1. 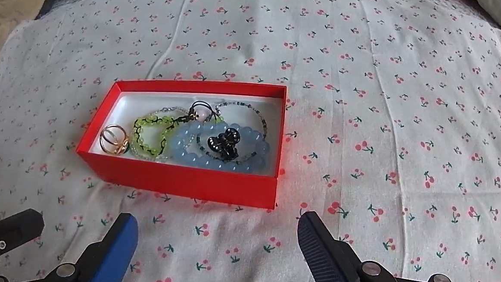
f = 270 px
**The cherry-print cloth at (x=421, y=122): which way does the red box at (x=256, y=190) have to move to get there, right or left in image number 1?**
right

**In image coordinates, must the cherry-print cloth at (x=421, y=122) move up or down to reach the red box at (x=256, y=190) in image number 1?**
down

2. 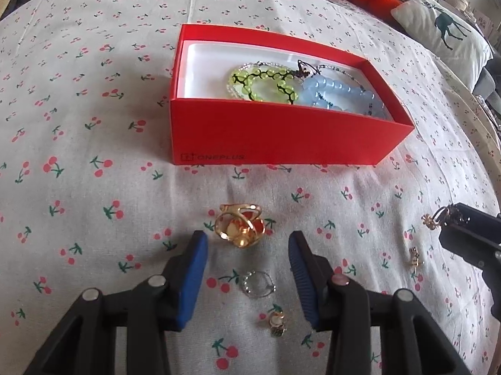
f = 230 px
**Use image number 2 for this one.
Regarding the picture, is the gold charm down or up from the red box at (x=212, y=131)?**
down

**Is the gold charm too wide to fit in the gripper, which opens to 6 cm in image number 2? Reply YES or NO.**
NO

